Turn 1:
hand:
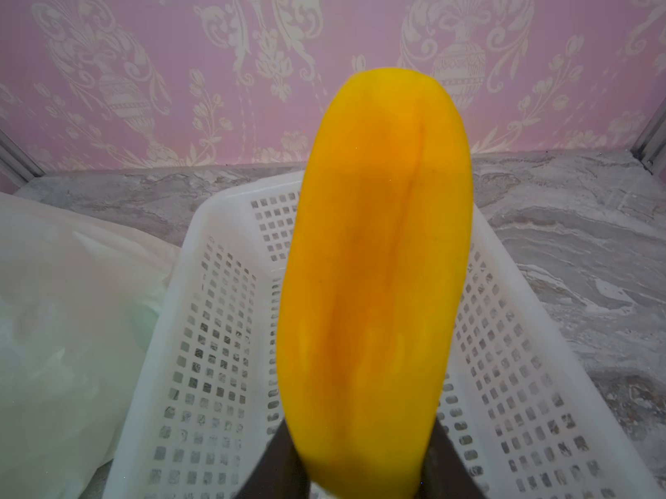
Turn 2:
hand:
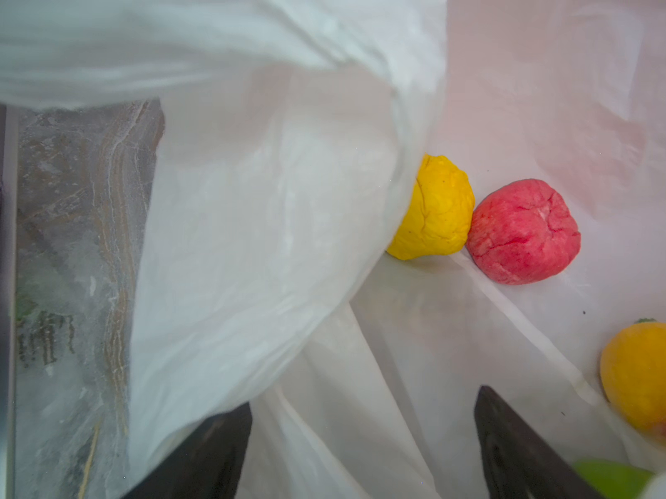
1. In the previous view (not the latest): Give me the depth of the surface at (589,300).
Roughly 270 millimeters from the viewpoint.
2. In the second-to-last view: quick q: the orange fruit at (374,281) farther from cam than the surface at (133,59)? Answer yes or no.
no
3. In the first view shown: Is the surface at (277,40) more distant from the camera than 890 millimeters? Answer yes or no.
no
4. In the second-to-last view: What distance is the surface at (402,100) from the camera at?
I'd estimate 78 millimeters.
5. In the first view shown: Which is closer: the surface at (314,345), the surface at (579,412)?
The surface at (314,345) is closer.
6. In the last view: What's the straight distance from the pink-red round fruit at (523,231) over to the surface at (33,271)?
Just about 326 millimeters.
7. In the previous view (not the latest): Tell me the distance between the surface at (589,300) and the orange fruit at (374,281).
My estimate is 335 millimeters.
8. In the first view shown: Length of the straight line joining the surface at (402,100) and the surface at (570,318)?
Close to 308 millimeters.
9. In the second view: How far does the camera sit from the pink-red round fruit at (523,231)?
Approximately 175 millimeters.
